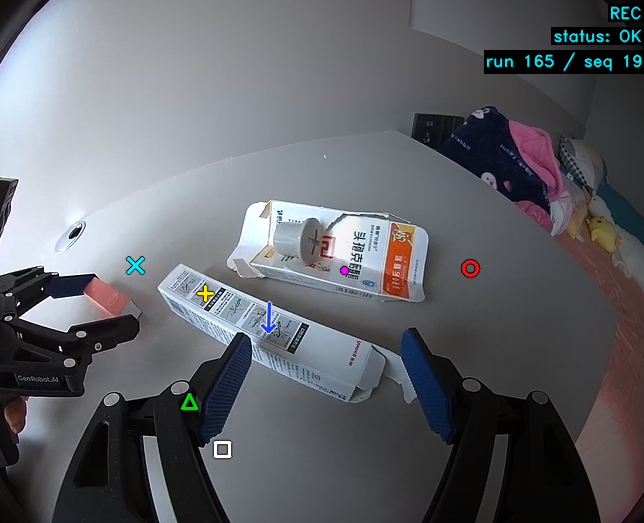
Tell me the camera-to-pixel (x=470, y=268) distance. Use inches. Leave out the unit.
7.8
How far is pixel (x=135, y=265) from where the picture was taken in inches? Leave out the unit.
7.8
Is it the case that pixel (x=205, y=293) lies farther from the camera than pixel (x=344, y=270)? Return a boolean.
False
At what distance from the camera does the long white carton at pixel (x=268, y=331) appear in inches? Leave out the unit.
5.2
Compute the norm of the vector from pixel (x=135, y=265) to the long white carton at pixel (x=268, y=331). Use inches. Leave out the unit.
6.6
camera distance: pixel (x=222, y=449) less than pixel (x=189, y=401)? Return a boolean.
False
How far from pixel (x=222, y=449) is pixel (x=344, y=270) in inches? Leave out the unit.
5.6
